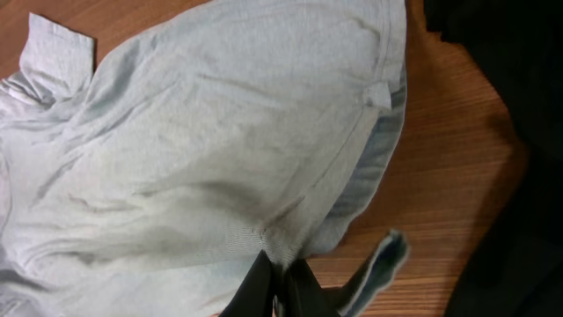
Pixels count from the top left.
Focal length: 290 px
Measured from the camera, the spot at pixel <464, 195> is 9.0in away.
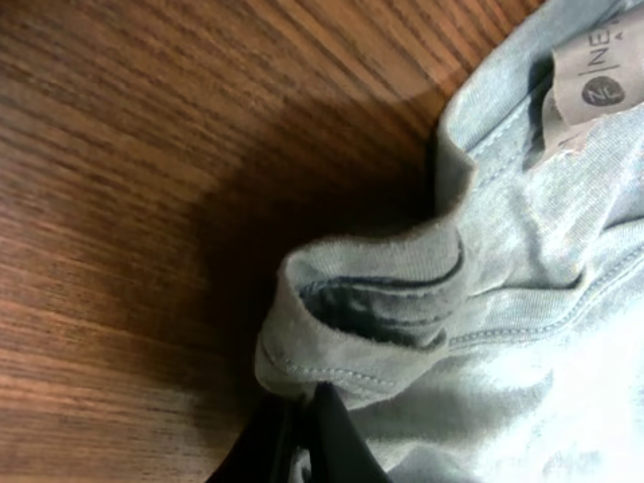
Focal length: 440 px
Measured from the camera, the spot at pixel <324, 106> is 2.9in away.
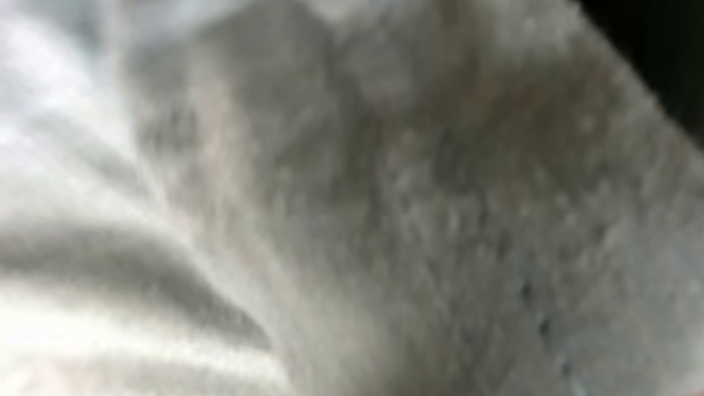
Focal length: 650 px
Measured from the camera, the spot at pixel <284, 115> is 3.9in away.
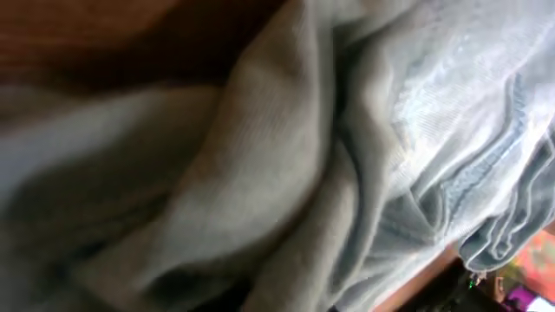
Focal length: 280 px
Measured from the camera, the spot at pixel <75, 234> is 2.6in away.
